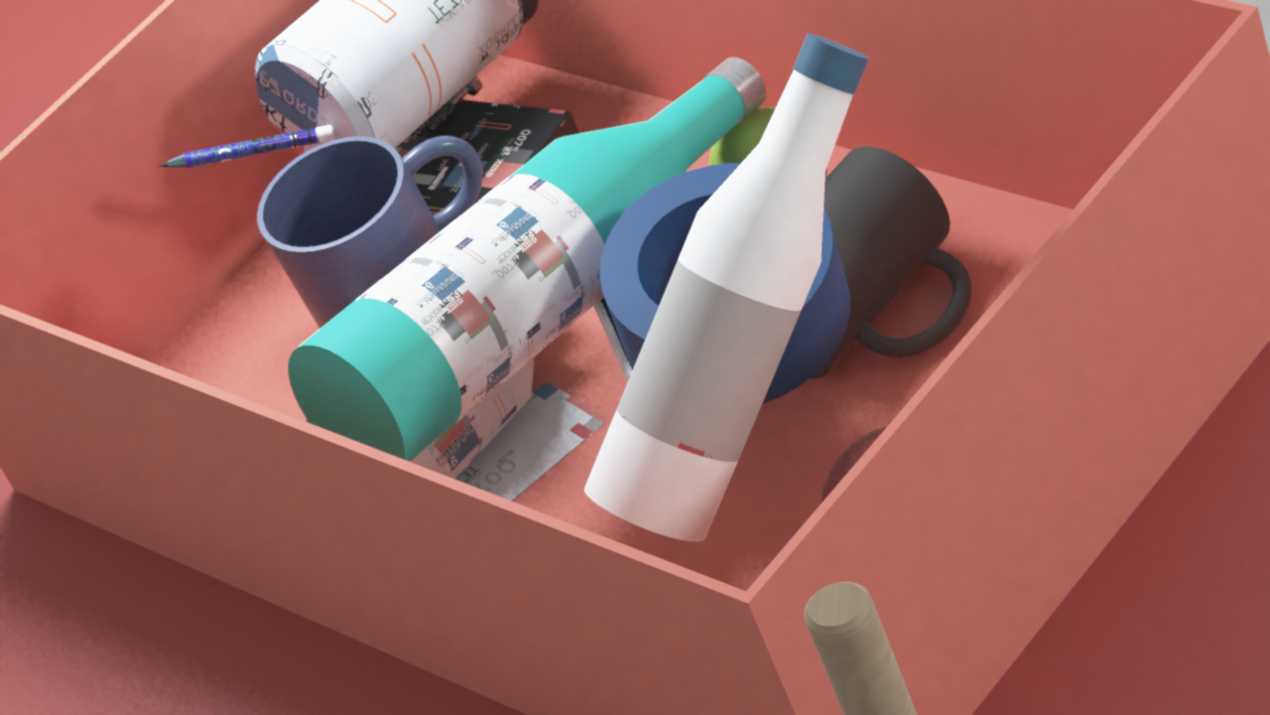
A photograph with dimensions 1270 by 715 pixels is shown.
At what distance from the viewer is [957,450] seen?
4.912 feet

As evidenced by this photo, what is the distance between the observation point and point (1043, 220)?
1.787m

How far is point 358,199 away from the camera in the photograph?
1.806m

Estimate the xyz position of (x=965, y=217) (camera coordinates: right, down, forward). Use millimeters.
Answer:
(174, -73, 1808)

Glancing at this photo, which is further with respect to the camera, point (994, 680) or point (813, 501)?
point (813, 501)

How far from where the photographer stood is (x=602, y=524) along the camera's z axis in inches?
67.83

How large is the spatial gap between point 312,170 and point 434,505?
0.302 meters

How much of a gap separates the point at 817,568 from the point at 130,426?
433 millimetres

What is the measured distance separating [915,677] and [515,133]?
0.514 m

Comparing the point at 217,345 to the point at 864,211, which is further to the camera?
the point at 217,345

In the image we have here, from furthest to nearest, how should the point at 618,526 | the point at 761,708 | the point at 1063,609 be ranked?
the point at 618,526 > the point at 1063,609 > the point at 761,708

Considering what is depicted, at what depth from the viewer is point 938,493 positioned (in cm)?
149.4

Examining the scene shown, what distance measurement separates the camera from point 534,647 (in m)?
1.585

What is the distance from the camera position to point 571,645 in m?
1.557

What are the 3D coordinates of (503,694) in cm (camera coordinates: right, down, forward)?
(-6.3, 16.2, 164.8)

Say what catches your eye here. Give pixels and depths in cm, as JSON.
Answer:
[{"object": "pen", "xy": [252, 148], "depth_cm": 185.3}, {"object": "bolt", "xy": [453, 102], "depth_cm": 194.3}]

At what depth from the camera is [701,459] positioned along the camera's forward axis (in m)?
1.541

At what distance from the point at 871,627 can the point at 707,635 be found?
0.277 meters
